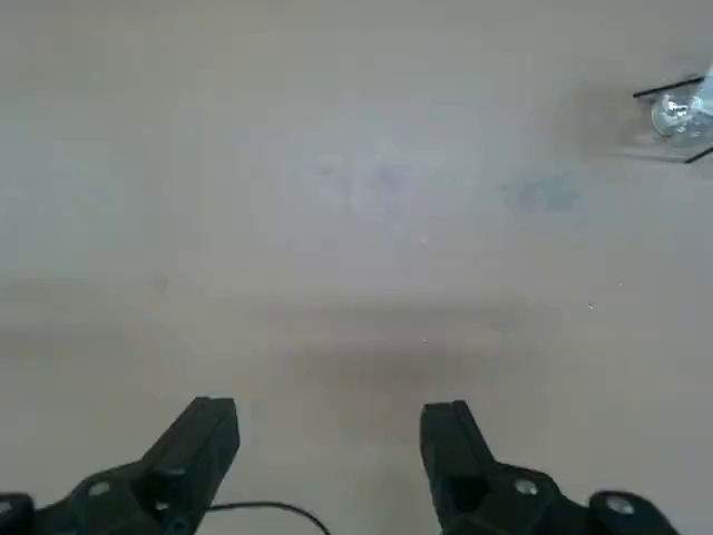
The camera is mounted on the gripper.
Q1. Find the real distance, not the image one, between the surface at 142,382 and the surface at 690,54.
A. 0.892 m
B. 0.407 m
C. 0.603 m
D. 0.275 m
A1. A.

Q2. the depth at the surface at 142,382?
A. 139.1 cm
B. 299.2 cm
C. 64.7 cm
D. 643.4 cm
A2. C.

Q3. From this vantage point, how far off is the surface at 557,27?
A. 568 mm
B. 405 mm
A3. A.

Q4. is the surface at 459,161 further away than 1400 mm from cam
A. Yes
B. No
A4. B.

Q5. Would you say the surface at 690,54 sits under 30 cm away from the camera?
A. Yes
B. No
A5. B.

